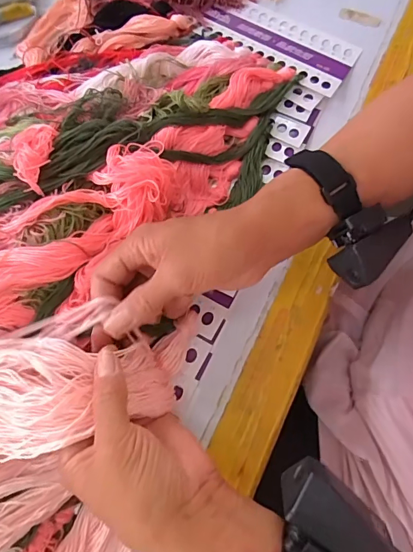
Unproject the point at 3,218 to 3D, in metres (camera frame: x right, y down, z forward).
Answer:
(-0.155, -0.049, 0.321)

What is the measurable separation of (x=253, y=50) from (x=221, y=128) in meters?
0.125

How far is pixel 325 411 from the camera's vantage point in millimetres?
409

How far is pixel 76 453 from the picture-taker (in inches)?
11.20

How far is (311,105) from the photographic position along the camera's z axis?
0.403 m

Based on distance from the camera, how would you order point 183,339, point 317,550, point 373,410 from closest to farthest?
point 317,550 < point 183,339 < point 373,410

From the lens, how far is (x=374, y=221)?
29.8 cm

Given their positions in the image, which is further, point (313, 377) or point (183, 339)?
point (313, 377)

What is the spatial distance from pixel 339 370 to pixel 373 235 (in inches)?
6.78

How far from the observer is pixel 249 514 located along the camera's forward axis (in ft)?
0.903

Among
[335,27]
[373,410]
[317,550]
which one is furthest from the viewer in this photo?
[335,27]

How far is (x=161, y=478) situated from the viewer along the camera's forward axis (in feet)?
0.853

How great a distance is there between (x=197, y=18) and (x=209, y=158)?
19.8 cm

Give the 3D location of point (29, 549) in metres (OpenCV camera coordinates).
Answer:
(-0.120, 0.181, 0.326)

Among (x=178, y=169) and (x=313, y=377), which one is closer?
(x=178, y=169)

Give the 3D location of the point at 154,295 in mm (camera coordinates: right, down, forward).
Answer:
(-34, 8, 286)

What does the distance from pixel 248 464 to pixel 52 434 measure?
149 mm

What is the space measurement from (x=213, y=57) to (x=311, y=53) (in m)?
0.112

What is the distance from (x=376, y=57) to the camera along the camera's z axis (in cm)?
41.7

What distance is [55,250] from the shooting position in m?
0.314

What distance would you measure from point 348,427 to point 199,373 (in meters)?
0.154

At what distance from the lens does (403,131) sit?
312 millimetres
